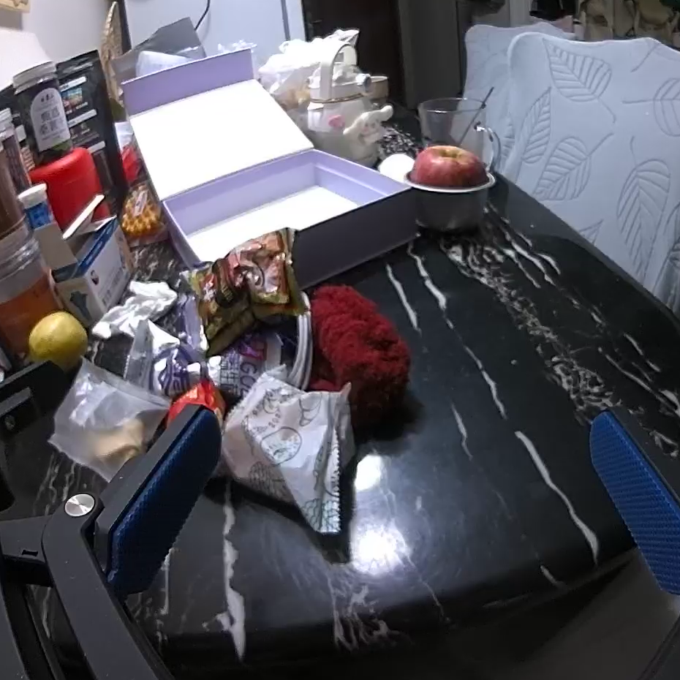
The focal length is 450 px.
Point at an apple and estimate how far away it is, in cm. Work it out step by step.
Position in the image: (442, 166)
Edges: (414, 165), (485, 167)
Size in pixels = √((485 − 414)² + (167 − 165)²) = 71 px
Physical size ≈ 7.2 cm
Depth = focal length × physical size / size in pixels = 450 × 7.2 / 71 = 45.6 cm
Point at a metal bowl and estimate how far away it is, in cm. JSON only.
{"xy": [442, 209], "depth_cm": 44.7}
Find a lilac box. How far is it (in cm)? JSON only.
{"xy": [234, 172], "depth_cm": 53.8}
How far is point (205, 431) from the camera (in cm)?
10.2
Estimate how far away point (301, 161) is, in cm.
58.9
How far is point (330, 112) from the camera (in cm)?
58.4
